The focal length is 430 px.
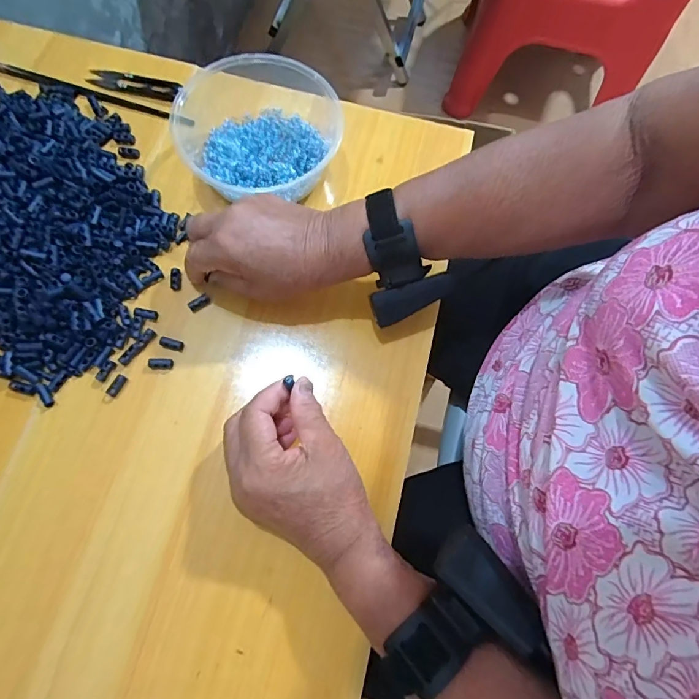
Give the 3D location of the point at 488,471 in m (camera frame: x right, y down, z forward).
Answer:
(0.102, 0.089, 0.315)

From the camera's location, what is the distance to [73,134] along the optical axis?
1.342 feet

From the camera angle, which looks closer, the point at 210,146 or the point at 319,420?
the point at 319,420

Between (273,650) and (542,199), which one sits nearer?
(542,199)

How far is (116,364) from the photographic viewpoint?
14.04 inches

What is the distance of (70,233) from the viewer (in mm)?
366

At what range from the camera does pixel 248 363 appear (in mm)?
363

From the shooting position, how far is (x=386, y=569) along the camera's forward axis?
271mm

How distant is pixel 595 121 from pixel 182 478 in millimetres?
375

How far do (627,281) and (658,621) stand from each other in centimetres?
14.7

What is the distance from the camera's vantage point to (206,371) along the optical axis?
360 mm

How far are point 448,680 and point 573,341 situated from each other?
0.200 meters

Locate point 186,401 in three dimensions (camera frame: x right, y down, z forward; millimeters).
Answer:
(-133, 43, 353)

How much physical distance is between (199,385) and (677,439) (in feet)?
1.031

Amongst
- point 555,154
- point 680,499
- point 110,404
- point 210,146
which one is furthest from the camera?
point 210,146

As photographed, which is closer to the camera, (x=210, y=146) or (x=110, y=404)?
(x=110, y=404)

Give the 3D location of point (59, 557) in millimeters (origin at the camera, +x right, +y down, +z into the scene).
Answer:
(-216, 155, 322)

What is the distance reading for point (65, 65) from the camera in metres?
0.440

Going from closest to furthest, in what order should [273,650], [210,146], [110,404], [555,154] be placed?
[555,154]
[273,650]
[110,404]
[210,146]

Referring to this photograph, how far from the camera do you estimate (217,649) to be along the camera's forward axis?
305 millimetres

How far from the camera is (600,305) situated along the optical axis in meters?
0.224

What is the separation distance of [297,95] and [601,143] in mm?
306

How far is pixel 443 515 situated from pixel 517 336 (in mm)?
174
